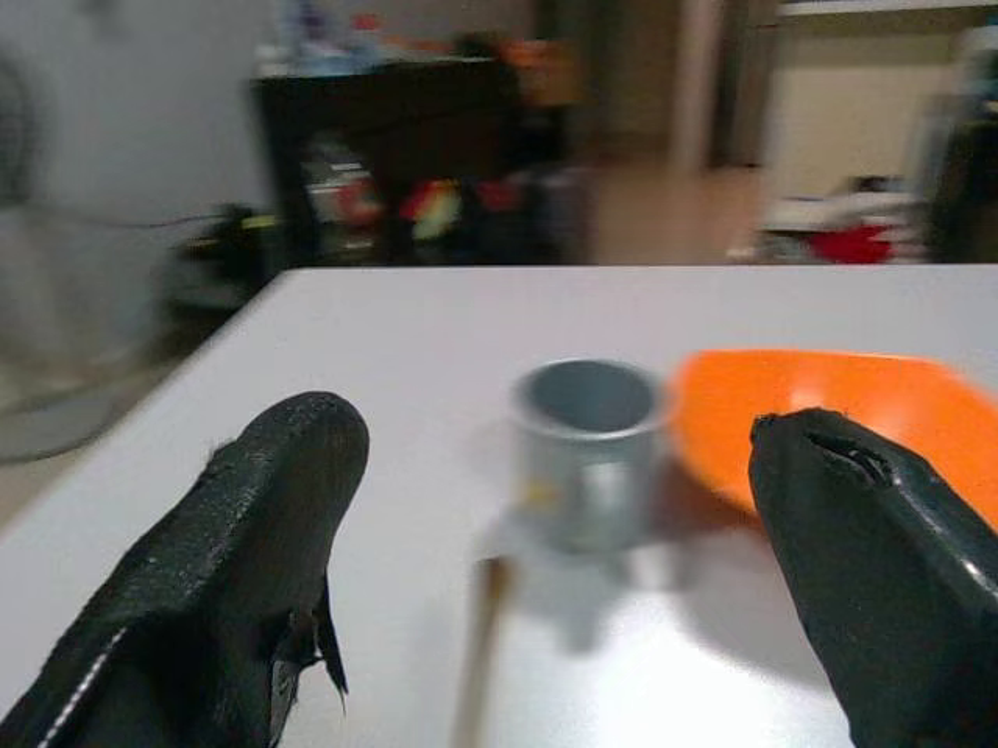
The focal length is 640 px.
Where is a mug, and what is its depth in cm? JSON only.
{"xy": [591, 446], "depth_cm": 37.0}
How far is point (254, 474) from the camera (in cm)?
7.2
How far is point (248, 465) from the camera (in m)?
0.07
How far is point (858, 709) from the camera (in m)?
0.07
